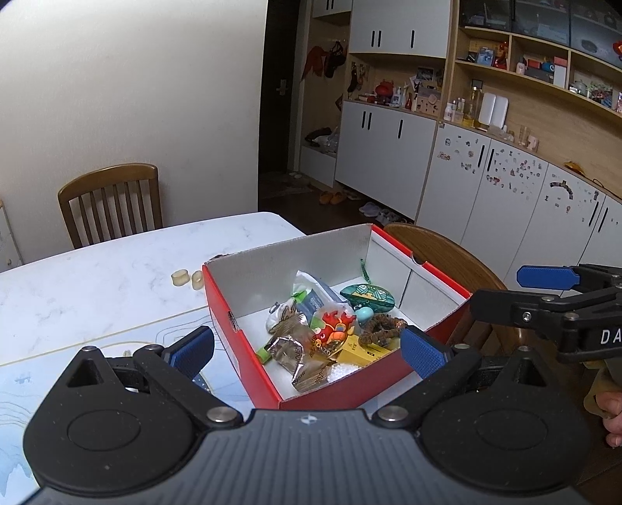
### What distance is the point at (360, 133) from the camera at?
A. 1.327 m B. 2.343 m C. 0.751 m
B. 2.343 m

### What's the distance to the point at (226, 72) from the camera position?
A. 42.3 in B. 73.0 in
A. 42.3 in

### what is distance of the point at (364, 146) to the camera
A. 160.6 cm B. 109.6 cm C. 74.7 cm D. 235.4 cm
D. 235.4 cm

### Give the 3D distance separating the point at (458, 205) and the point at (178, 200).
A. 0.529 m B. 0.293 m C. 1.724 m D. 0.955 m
C. 1.724 m

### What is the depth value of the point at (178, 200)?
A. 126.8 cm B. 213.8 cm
A. 126.8 cm

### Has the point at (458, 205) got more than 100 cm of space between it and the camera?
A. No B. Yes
B. Yes

